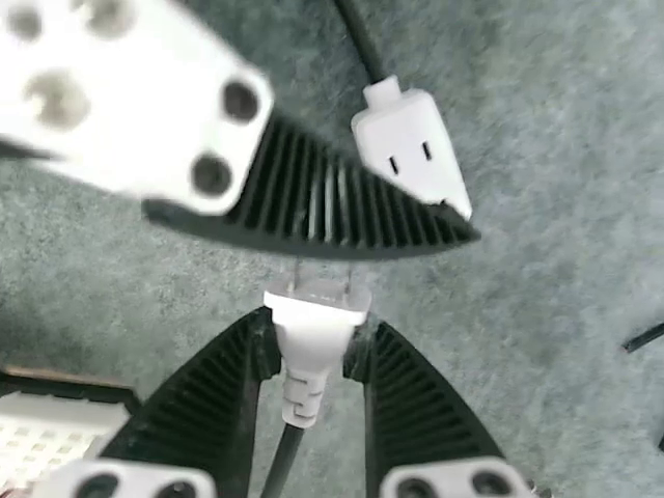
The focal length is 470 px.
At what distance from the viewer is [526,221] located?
19.3cm

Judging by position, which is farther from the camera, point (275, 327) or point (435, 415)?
point (275, 327)

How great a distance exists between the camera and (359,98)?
0.17m

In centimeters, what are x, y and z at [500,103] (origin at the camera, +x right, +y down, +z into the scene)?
(5.9, -5.4, 17.5)

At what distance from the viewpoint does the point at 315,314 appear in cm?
11.0

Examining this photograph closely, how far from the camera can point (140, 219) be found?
0.609 feet

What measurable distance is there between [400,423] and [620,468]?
0.760 feet

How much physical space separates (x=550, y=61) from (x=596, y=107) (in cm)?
2.6

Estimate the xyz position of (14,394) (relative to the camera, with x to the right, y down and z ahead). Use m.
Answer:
(-0.147, 0.065, 0.209)

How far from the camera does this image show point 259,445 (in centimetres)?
22.5

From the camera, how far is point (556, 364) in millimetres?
222

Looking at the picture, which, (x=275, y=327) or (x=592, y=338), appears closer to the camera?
(x=275, y=327)

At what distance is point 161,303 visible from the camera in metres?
0.20

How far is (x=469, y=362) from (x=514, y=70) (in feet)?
0.42

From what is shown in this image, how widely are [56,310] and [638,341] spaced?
26.0 centimetres

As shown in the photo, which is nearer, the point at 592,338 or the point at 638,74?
the point at 638,74

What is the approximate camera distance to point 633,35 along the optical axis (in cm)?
16.8

